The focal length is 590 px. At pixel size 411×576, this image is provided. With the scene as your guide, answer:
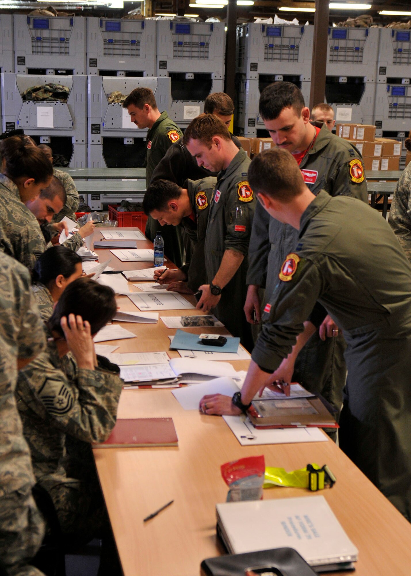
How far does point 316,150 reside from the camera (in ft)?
7.96

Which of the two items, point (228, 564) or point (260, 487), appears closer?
point (228, 564)

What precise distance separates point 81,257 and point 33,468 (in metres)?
2.11

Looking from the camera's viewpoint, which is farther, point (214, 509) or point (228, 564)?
point (214, 509)

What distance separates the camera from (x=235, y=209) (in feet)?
9.00

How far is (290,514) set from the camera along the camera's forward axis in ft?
4.17

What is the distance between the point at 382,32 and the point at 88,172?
14.1ft

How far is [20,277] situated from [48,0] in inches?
285

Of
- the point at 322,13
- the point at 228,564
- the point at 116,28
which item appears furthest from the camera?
the point at 116,28

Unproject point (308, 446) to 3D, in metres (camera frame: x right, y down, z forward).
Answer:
(0.28, 0.43, 1.63)

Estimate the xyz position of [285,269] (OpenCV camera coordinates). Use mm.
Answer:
(214, -51, 1602)

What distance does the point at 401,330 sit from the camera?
5.73ft

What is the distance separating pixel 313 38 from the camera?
5.96m

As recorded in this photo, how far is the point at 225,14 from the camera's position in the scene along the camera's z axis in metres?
10.6

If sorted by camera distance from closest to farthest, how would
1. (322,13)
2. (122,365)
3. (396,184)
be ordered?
(122,365), (396,184), (322,13)

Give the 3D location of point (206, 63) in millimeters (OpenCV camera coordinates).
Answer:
(10, -2716, 7199)

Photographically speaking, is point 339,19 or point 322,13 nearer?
point 322,13

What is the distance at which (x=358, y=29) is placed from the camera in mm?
7469

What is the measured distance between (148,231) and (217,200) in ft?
5.45

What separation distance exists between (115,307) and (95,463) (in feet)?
1.45

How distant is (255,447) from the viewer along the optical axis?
1620 mm

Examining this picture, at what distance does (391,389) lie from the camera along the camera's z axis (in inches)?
70.2

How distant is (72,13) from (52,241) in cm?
695
